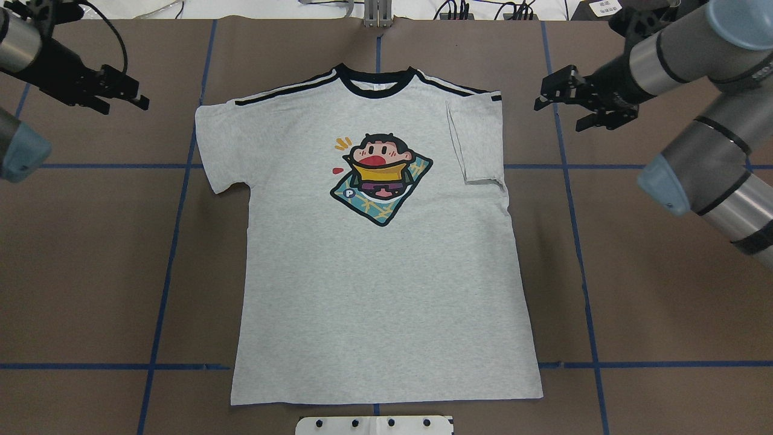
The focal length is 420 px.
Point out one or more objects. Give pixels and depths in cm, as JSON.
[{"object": "aluminium frame post", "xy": [377, 13], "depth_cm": 99.1}]
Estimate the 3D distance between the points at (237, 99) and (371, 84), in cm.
30.4
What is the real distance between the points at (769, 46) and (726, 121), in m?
0.088
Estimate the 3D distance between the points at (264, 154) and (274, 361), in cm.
42.0
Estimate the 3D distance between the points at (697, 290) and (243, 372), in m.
0.866
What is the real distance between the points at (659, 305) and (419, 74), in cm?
68.9
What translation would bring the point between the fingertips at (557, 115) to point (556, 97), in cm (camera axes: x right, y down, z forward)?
-2.9, -1.3, -6.6
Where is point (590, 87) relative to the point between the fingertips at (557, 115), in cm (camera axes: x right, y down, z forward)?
0.4, -1.5, -11.1
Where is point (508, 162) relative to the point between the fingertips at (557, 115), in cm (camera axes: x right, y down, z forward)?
-3.7, 6.0, 16.8
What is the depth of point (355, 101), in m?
0.946
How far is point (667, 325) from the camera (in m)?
0.791
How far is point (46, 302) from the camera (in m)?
0.789
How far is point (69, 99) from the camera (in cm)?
71.9
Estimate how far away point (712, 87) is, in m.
0.980
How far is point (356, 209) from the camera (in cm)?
85.7
